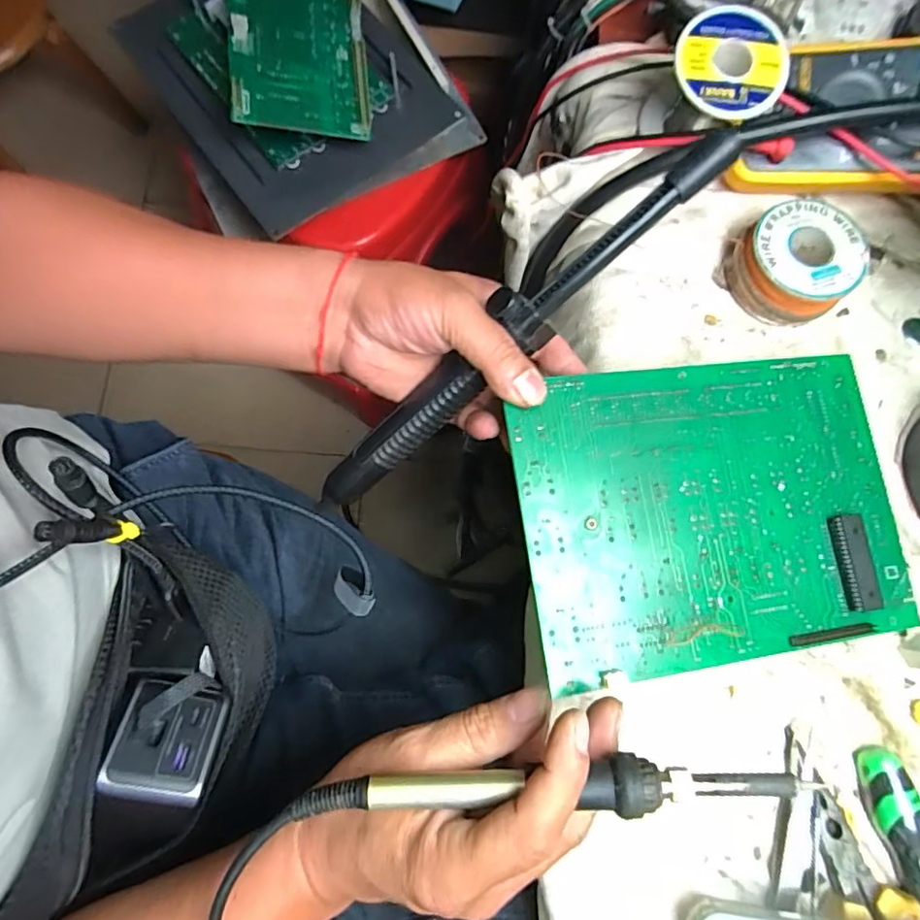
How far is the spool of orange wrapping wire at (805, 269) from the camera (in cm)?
35.2
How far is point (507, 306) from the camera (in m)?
0.295
